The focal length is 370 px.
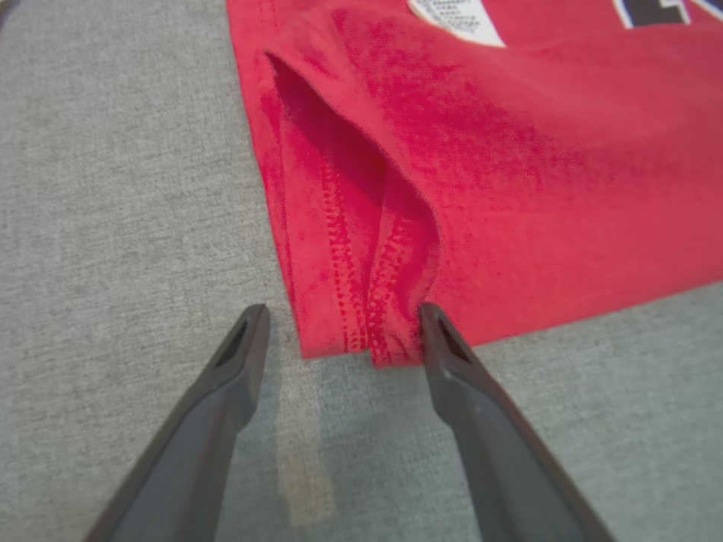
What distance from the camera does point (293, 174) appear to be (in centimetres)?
11.5

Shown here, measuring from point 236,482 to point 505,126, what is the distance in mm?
132

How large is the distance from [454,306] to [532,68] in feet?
0.283

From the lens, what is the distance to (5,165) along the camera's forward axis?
0.118m

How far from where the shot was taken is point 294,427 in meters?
0.105

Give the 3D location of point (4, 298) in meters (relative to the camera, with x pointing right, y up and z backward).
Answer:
(-0.110, -0.008, -0.108)

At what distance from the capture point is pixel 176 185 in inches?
4.61

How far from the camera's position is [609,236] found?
0.117m

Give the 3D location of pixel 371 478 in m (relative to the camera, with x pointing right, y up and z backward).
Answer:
(0.003, -0.060, -0.104)

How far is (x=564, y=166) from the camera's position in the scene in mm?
118

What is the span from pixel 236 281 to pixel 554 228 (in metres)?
0.100

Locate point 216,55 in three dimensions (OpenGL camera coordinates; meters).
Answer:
(-0.051, 0.076, -0.130)

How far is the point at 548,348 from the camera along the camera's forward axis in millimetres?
113

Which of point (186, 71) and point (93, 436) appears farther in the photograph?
point (186, 71)

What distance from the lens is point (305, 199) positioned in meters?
0.114

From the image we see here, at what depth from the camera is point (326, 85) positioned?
0.330ft

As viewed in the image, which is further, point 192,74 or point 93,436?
point 192,74

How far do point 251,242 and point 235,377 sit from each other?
0.166 feet

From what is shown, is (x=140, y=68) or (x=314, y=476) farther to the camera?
(x=140, y=68)

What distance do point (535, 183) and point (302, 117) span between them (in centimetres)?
7.6
